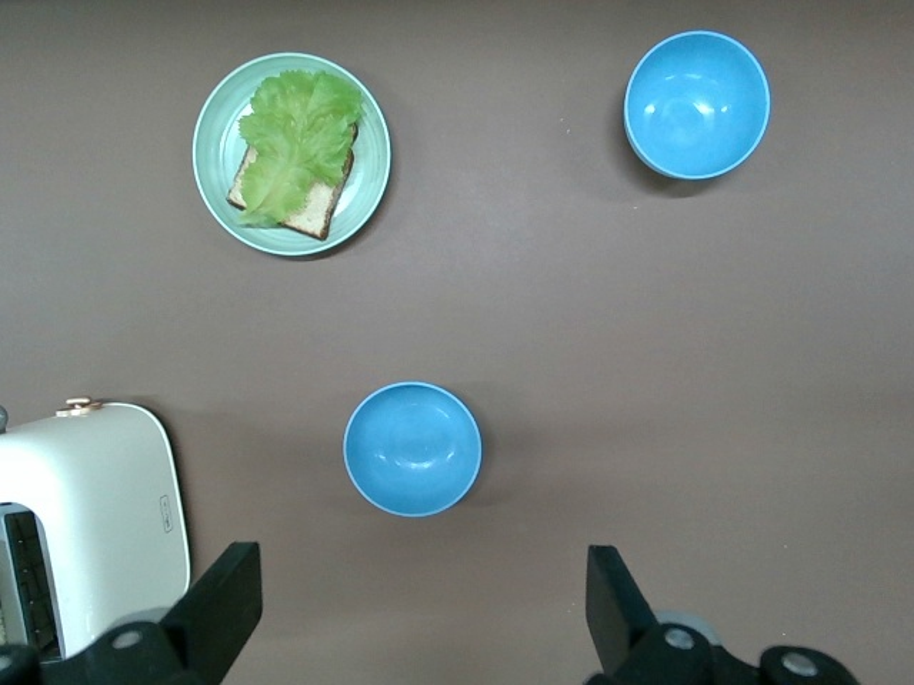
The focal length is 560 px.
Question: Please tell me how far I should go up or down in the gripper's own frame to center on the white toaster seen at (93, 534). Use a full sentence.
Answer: For the arm to point straight at the white toaster seen at (93, 534), its up/down shift in the tool frame is 11.8 cm down.

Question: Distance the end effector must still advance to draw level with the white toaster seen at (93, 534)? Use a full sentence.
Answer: The fingertips would draw level with the white toaster seen at (93, 534) after a forward move of 28.3 cm.

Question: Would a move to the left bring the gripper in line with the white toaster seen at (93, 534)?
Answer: yes

